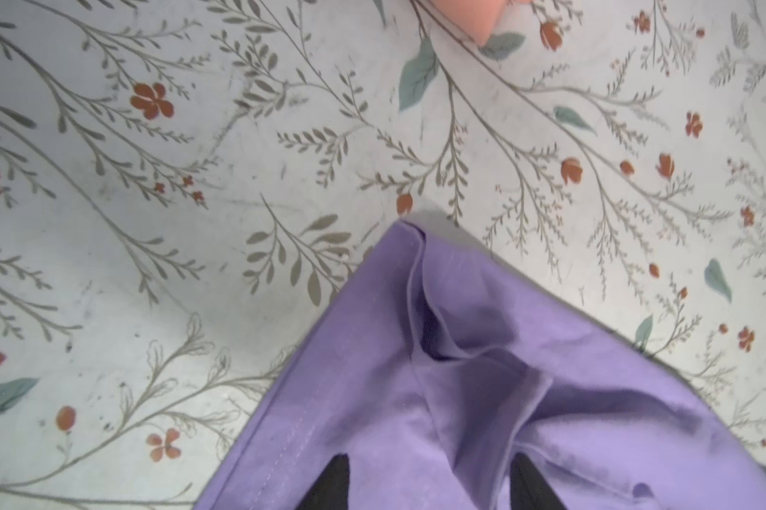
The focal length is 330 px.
In gripper coordinates, the offset from the fingertips to the purple cloth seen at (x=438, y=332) is 0.3 inches right, 0.1 inches up and 2.6 inches forward.
